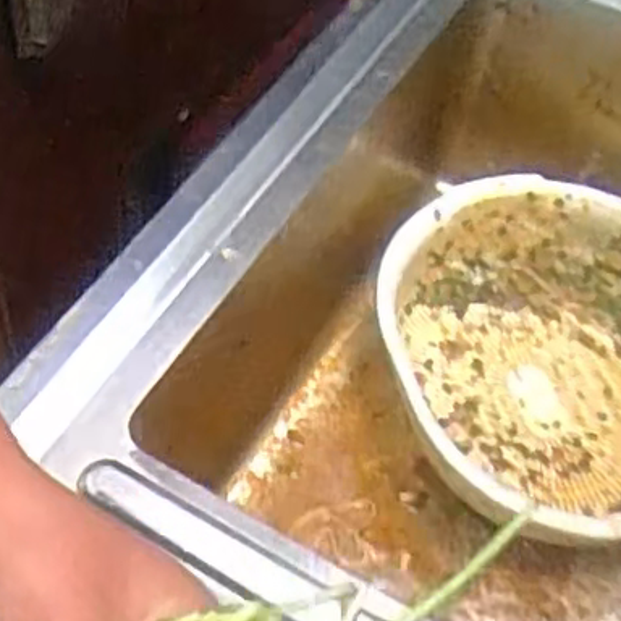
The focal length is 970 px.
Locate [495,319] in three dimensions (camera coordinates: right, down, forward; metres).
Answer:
(0.161, 0.008, 0.859)

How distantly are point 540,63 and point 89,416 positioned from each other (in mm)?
493

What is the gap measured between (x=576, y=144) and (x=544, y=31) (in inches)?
4.50

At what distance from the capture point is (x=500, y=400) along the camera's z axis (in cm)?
81.3

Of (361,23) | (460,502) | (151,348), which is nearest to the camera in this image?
(151,348)

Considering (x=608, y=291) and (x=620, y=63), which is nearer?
(x=620, y=63)

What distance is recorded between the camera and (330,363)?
82.1cm

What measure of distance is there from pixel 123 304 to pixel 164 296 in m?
0.025

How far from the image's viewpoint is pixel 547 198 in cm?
82.4

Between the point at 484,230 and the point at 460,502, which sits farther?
the point at 484,230

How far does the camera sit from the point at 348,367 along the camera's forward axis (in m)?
0.839

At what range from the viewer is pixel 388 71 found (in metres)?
0.675

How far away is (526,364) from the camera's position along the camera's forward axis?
834mm

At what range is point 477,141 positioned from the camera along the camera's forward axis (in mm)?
897

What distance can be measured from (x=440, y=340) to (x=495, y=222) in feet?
0.372

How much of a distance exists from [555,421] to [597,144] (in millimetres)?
238

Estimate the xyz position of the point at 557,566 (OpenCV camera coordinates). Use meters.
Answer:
(0.189, 0.197, 0.755)

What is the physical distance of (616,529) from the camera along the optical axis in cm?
65.3

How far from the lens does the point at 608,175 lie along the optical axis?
2.831ft

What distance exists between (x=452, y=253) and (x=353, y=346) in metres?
0.118

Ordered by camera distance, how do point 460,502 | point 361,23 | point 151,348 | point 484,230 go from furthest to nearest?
point 484,230
point 460,502
point 361,23
point 151,348

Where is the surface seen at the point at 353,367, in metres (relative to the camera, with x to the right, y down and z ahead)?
(0.037, 0.050, 0.844)

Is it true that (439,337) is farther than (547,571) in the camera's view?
Yes
